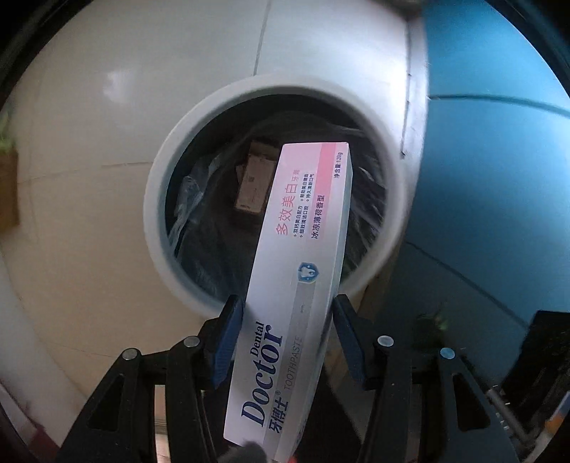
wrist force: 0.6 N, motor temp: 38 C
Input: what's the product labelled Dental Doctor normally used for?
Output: It's toothpaste, used for cleaning teeth.
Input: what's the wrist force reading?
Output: The wrist force is 0.6 N.
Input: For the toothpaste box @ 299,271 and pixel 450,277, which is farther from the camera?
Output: pixel 450,277
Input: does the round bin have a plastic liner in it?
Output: Yes, there's a plastic liner inside the bin.
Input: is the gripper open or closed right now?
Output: It's closed on a box, with the fingers held apart by it.
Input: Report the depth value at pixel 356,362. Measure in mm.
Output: 70
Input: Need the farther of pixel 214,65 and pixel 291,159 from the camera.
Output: pixel 214,65
